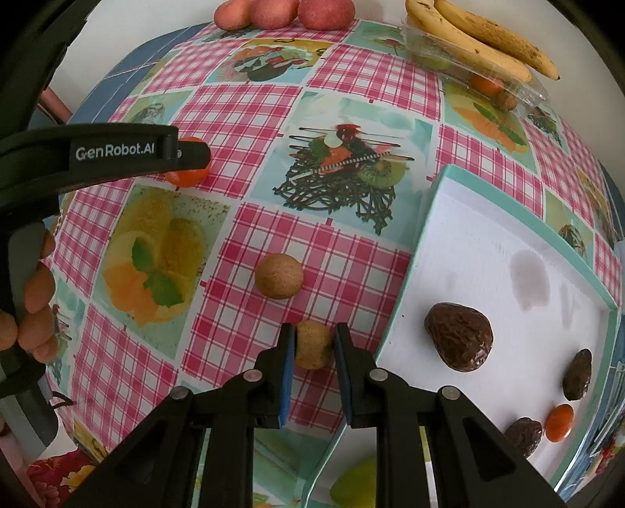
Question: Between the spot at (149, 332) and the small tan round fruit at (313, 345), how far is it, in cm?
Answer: 12.2

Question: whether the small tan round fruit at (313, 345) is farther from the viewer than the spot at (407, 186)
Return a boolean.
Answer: false

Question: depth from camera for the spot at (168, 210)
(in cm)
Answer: 15.8

